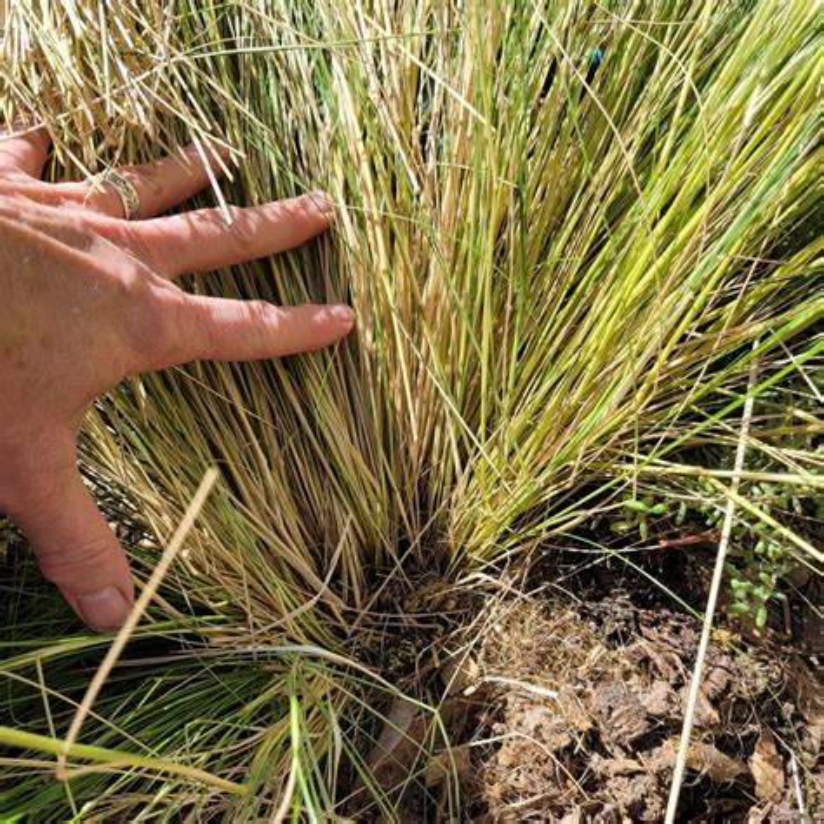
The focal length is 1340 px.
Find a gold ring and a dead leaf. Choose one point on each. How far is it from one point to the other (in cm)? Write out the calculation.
Gold ring: at (122, 192), depth ≈ 49.4 cm
Dead leaf: at (767, 769), depth ≈ 49.5 cm
Difference across the image ≈ 32.0 cm
Depth difference = 49.5 - 49.4 = 0.1 cm
Total distance = √(difference across the image² + depth difference²) = √(32.0² + 0.1²) = 32.0 cm
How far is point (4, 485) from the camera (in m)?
0.451
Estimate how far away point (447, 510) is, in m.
0.515
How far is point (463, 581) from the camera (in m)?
0.508
